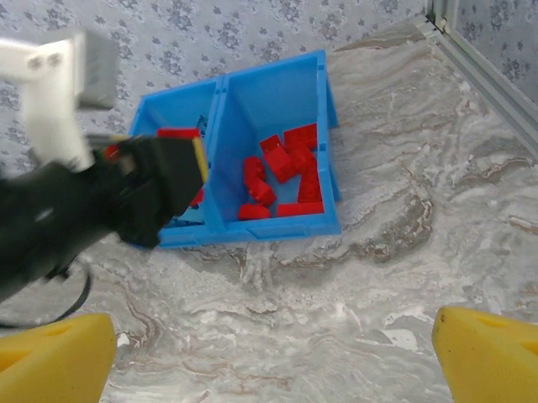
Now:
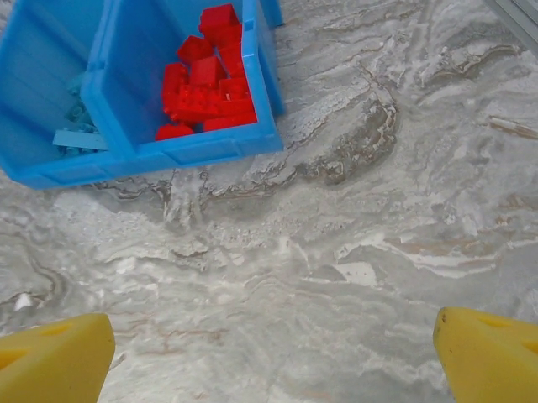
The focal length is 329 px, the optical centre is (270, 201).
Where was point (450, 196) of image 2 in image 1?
[477, 279]
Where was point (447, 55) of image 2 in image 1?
[473, 162]
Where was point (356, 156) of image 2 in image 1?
[399, 241]
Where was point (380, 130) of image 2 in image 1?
[419, 220]
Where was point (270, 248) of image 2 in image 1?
[329, 311]
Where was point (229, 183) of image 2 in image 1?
[294, 255]
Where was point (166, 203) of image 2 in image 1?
[242, 267]
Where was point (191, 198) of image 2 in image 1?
[263, 265]
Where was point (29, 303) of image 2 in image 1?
[128, 342]
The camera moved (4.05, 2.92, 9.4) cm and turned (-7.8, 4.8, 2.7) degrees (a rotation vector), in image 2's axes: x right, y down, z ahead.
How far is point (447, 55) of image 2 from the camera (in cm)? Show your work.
In image 1: (473, 162)
Lens distortion: small
With the camera's turn undone = (473, 162) rotated by (7.8, -4.8, -2.7) degrees = (439, 110)
Shift in y = 110 - 55 = 55 px
Pixels from centre = 110 - 201 = -91 px
Depth = (focal length * move down - pixels from centre * move ahead) / shift = (329 * 2.92 - (-91) * 9.4) / 55 = (960.68 - (-855.4)) / 55 = 1816.08 / 55 = 33.0 cm
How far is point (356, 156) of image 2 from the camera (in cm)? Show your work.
In image 1: (399, 241)
Lens distortion: small
With the camera's turn undone = (399, 241) rotated by (7.8, -4.8, -2.7) degrees = (368, 190)
Shift in y = 190 - 156 = 34 px
Pixels from centre = 190 - 201 = -11 px
Depth = (focal length * move down - pixels from centre * move ahead) / shift = (329 * 2.92 - (-11) * 9.4) / 34 = (960.68 - (-103.4)) / 34 = 1064.08 / 34 = 31.3 cm
